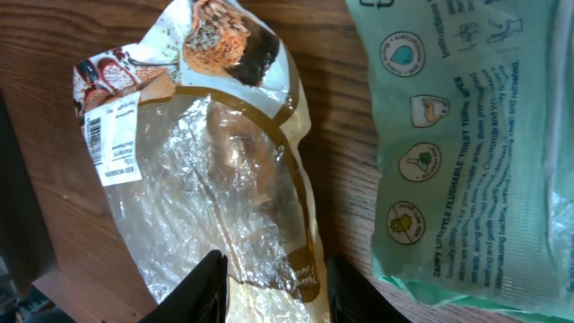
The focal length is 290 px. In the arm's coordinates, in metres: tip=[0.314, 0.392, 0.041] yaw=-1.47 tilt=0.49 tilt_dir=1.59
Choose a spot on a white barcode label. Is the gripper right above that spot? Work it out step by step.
White barcode label: pixel (110, 128)
Going straight down, the gripper lands at: (315, 224)
Offset right in the image ~ -0.101 m
Offset up in the image ~ 0.029 m
Image right, in the arm's axes = (cos(yaw), sin(yaw)) = (cos(-1.47), sin(-1.47)) = (0.101, -0.995)
Image up, in the arm's axes = (-sin(yaw), cos(yaw)) = (0.995, 0.101)
Move = offset right * image right + offset up * image up = -0.101 * (0.101, -0.995) + 0.029 * (0.995, 0.101) = (0.019, 0.103) m
Goal = tip + move = (0.314, 0.392) + (0.019, 0.103) = (0.333, 0.495) m
Length of the move = sqrt(0.019**2 + 0.103**2) = 0.105 m
Lined up (within 0.02 m)? 0.105 >= 0.02, so no
